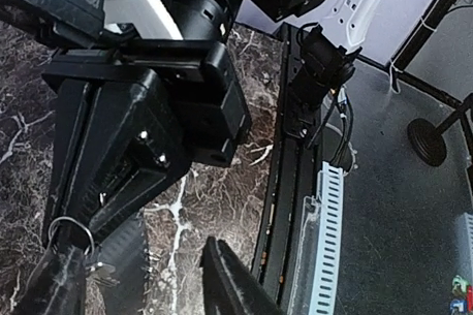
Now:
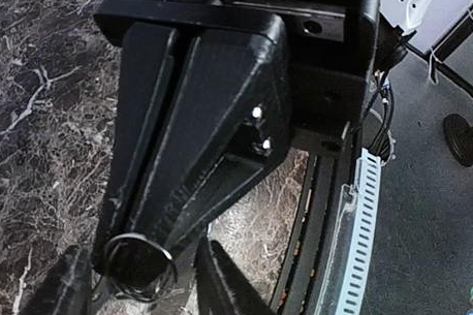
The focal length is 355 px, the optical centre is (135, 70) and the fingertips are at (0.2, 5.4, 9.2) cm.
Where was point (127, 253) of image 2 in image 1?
[62, 231]
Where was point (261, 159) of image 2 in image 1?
[164, 170]
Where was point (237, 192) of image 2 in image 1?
[145, 193]
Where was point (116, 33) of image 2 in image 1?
[60, 85]
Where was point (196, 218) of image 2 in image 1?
[114, 211]
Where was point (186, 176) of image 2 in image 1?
[94, 176]
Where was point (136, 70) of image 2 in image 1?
[65, 111]
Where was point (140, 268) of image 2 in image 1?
[72, 241]
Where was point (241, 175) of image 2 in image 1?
[150, 181]
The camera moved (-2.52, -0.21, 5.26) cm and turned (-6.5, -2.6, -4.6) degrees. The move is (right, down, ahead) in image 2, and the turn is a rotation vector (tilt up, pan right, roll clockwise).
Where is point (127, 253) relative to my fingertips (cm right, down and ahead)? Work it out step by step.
In image 1: (62, 231)
Lens distortion: large, but it has little effect on this depth
Corrected for the turn = (62, 231) rotated by (6.5, 2.6, 4.6) degrees = (71, 178)
Shift in y = 178 - 253 = -75 px
Pixels from centre = 178 - 70 = 108 px
Depth = (focal length * move down - pixels from centre * move ahead) / shift = (355 * (-0.21) - 108 * 5.26) / (-75) = (-74.55 - 568.08) / (-75) = -642.63 / (-75) = 8.6 cm
Right of the camera ≈ -0.2 cm
Down from the camera ≈ 4.8 cm
Offset = (right, down, depth) - fingertips = (-0.2, 4.8, 8.6) - (0.2, 5.4, 9.2) = (-0.4, -0.6, -0.6) cm
Between the fingers? yes
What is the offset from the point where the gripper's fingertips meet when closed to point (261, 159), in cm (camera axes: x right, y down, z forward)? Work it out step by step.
In image 1: (164, 170)
Lens distortion: too large to triangulate
Depth by eye ≈ 11.7 cm
Right of the camera ≈ 4.4 cm
Down from the camera ≈ 3.1 cm
Offset = (right, down, depth) - fingertips = (4.4, 3.1, 11.7) - (0.2, 5.4, 9.2) = (4.2, -2.3, 2.5) cm
Between the fingers? no
